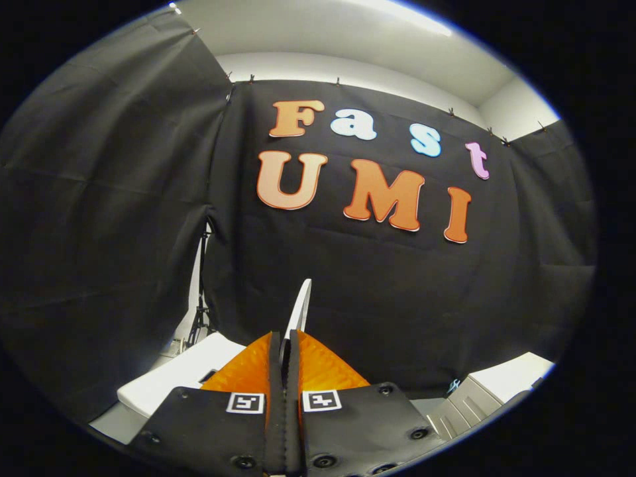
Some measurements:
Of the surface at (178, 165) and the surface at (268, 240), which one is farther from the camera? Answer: the surface at (268, 240)
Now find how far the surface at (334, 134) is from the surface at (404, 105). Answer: roughly 57.5 cm
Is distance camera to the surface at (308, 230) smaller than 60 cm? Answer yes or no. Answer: no
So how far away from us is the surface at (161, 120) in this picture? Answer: roughly 56.2 cm
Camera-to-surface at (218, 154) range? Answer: roughly 108.0 cm
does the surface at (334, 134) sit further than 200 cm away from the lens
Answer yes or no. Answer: no
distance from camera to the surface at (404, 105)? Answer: roughly 101.2 cm
